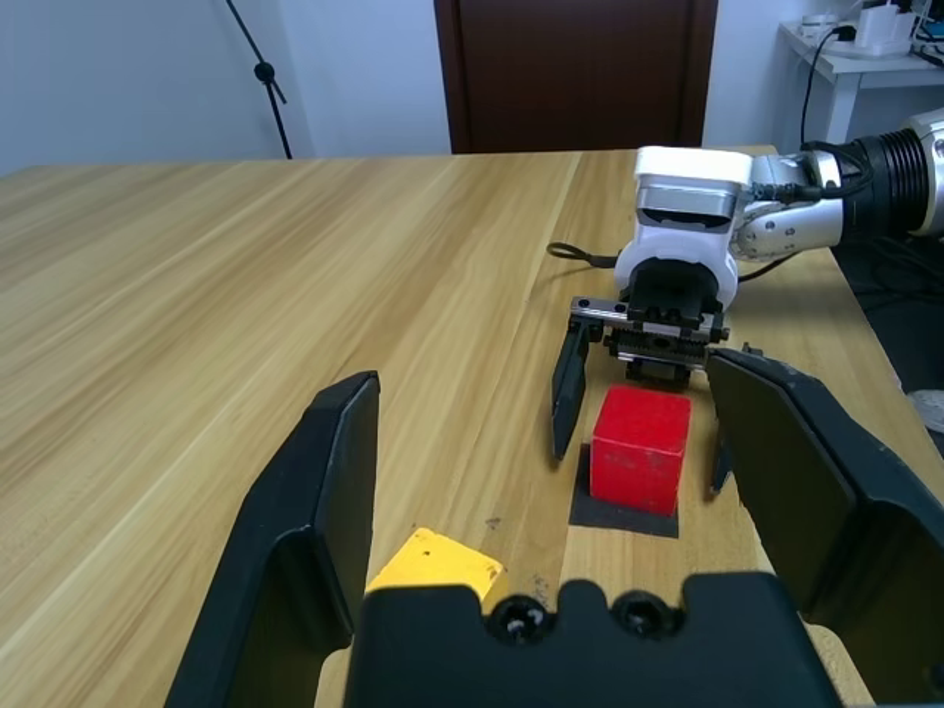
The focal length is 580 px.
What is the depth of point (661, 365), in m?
0.33
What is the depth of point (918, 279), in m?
1.85
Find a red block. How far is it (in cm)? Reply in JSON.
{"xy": [637, 450], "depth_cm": 25.6}
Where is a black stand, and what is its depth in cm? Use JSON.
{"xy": [263, 70], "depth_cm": 173.5}
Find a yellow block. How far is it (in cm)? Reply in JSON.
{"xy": [431, 559], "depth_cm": 21.7}
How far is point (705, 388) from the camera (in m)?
0.34
